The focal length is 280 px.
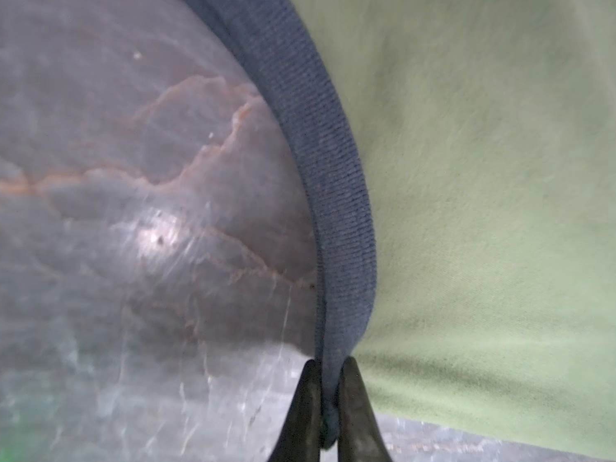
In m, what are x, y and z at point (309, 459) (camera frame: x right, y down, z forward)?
(0.001, 0.048, 0.063)

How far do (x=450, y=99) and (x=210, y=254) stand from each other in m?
0.089

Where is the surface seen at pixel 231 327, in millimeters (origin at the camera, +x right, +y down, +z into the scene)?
(-27, 33, 104)

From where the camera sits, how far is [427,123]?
3.22 inches

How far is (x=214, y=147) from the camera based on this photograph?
86 millimetres

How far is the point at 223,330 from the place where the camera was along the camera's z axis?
10.4 centimetres

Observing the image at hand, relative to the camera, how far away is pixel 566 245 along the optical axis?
0.097m

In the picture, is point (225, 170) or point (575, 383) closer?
point (225, 170)

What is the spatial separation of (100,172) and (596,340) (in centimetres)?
20.4

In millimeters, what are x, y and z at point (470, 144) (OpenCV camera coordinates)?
(52, -26, 84)

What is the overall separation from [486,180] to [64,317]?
14.2 cm

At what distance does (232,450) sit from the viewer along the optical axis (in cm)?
12.0

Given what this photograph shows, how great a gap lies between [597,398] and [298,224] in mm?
174

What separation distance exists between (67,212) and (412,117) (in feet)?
0.343

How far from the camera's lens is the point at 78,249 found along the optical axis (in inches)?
3.48

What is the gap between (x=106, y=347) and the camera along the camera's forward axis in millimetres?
98

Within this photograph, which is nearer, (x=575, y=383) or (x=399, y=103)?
(x=399, y=103)

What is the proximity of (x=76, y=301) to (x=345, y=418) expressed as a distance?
8.7 centimetres

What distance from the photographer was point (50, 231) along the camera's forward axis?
3.38 inches

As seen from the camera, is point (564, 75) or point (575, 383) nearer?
point (564, 75)

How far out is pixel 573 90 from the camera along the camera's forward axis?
0.270 ft
